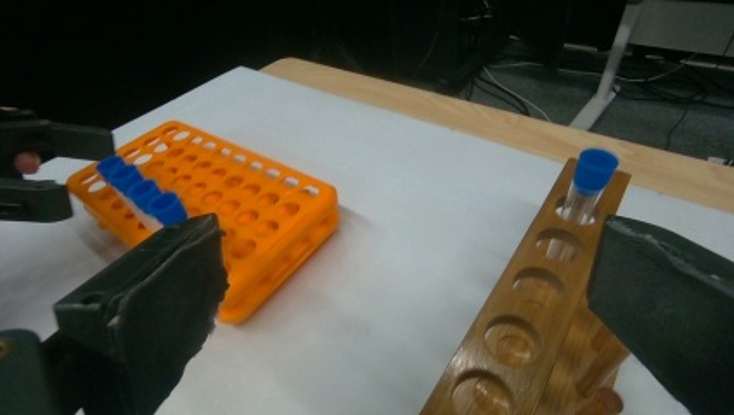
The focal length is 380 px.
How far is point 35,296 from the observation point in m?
0.31

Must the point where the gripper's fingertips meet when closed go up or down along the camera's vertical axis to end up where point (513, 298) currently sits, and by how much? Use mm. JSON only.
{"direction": "down", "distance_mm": 35}

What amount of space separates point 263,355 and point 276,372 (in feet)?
0.05

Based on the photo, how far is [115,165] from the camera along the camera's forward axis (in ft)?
0.78

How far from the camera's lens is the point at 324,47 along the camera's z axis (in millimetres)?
1588

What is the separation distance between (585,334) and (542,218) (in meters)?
0.08

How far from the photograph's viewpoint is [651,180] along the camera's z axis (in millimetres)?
360

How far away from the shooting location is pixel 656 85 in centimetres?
157.8

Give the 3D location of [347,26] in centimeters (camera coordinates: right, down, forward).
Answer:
(-8.0, -74.3, 154.6)

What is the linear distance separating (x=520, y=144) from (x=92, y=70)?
3.378ft

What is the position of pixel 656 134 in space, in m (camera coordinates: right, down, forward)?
(1.054, -0.265, 1.355)

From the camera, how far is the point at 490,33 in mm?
1814

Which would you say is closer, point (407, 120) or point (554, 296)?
point (554, 296)

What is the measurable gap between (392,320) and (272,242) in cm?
9.9

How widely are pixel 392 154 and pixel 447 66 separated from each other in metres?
1.39

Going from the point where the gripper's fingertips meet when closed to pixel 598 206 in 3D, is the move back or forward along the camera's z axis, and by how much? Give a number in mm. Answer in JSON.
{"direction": "forward", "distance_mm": 91}

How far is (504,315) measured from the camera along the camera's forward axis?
0.540ft

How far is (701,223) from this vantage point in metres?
0.29

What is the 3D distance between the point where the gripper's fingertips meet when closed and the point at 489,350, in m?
0.08

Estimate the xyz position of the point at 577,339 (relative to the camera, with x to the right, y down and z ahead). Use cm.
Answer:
(12.6, 8.0, 22.3)

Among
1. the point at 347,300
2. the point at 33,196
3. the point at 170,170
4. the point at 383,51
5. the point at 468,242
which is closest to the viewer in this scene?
the point at 33,196

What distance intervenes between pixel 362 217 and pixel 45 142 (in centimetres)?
24.4

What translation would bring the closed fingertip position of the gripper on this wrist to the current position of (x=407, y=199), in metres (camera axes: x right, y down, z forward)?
(0.029, -0.013, 0.237)

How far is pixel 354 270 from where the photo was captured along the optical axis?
298 millimetres

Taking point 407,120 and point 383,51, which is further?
point 383,51

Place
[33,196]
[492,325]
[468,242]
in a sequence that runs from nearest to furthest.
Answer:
[492,325]
[33,196]
[468,242]

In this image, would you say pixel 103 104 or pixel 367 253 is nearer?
pixel 367 253
